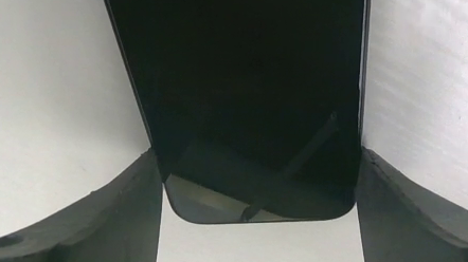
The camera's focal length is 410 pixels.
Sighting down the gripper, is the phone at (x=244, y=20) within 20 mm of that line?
No.

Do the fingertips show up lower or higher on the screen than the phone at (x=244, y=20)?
Lower.

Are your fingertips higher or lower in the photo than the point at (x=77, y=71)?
Lower.

